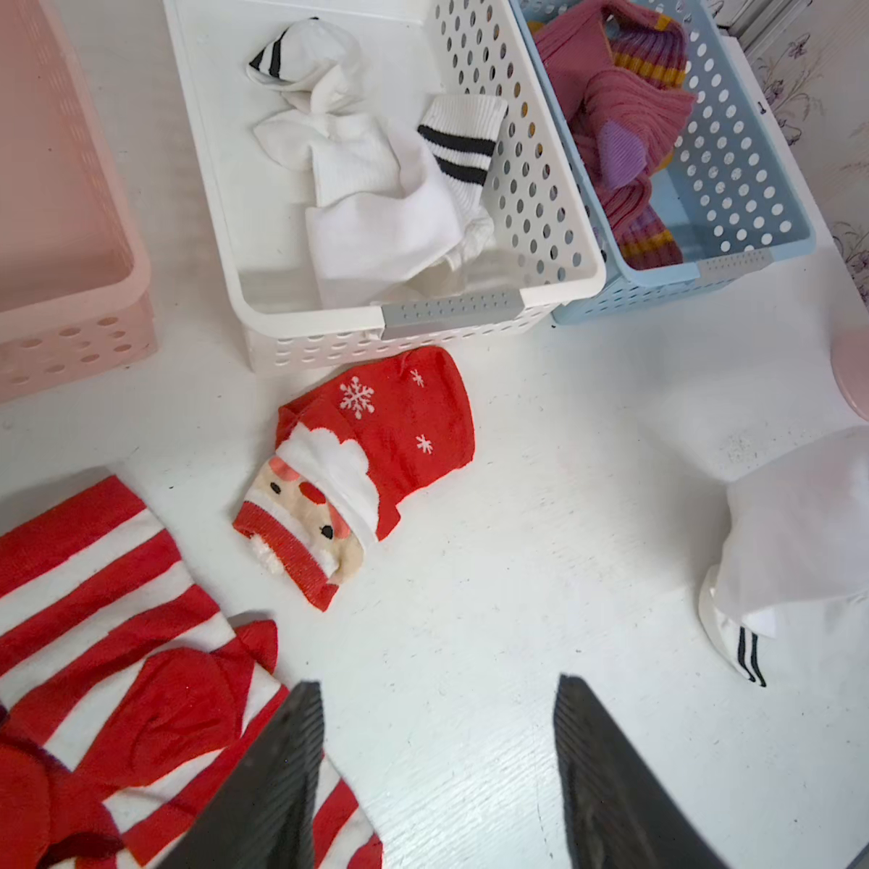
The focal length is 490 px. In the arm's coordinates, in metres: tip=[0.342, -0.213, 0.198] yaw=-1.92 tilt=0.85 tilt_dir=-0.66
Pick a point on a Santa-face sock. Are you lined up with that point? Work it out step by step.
Santa-face sock: pixel (376, 432)
Going straight down, the gripper lands at: (328, 641)
Error right in the image ~ 0.017 m
Error up in the image ~ 0.107 m
Image right, in the arm's axes = (cos(yaw), sin(yaw)) = (cos(-1.92), sin(-1.92)) = (-0.342, -0.940)
Image up, in the arm's axes = (-sin(yaw), cos(yaw)) = (0.940, -0.342)
Move = error right * image right + error up * image up = 0.017 * (-0.342, -0.940) + 0.107 * (0.940, -0.342) = (0.095, -0.053) m
Target = tip + move = (0.342, -0.213) + (0.095, -0.053) = (0.437, -0.266) m
Length of the move = sqrt(0.095**2 + (-0.053)**2) = 0.109 m
Lined up (within 0.02 m)? 0.109 >= 0.02, so no
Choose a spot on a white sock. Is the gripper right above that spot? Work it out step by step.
White sock: pixel (304, 64)
Going straight down, the gripper lands at: (328, 641)
Error right in the image ~ -0.046 m
Error up in the image ~ 0.347 m
Image right, in the arm's axes = (cos(yaw), sin(yaw)) = (cos(-1.92), sin(-1.92)) = (-0.342, -0.940)
Image up, in the arm's axes = (-sin(yaw), cos(yaw)) = (0.940, -0.342)
Move = error right * image right + error up * image up = -0.046 * (-0.342, -0.940) + 0.347 * (0.940, -0.342) = (0.342, -0.075) m
Target = tip + move = (0.342, -0.213) + (0.342, -0.075) = (0.684, -0.288) m
Length of the move = sqrt(0.342**2 + (-0.075)**2) = 0.350 m
Lined up (within 0.02 m)? 0.350 >= 0.02, so no
